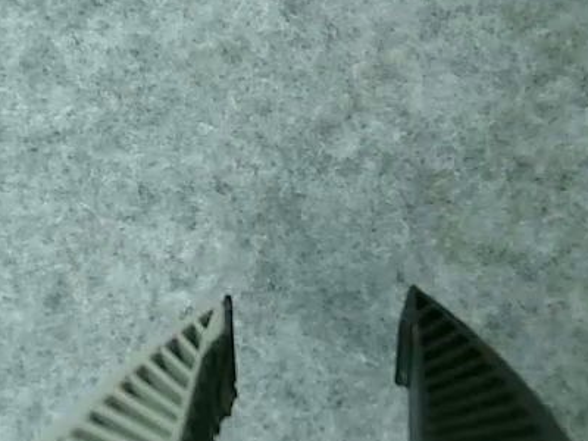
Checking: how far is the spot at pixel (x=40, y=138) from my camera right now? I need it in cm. About 16.0 centimeters.
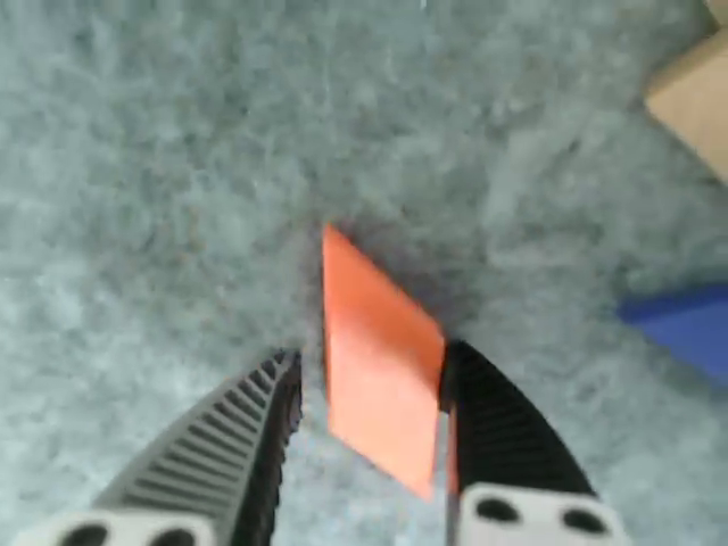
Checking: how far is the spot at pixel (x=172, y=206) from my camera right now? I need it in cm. About 9.8 centimeters.
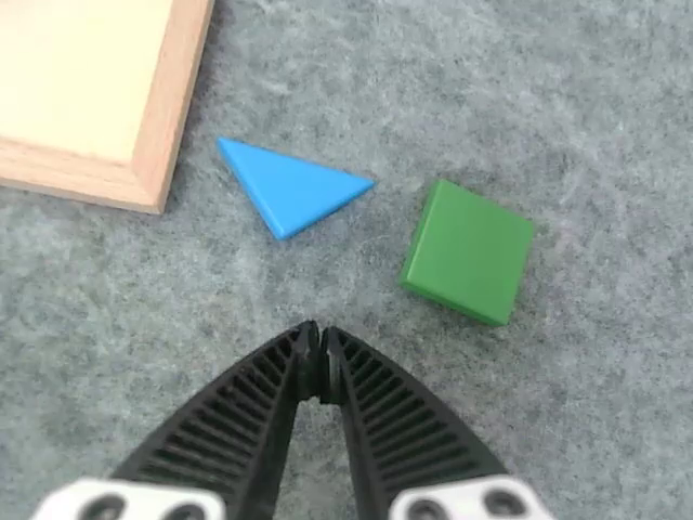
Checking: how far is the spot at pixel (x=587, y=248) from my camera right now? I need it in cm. About 17.3 centimeters.
